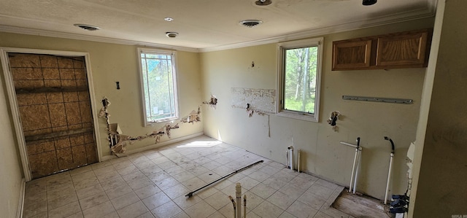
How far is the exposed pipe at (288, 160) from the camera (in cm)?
357.2
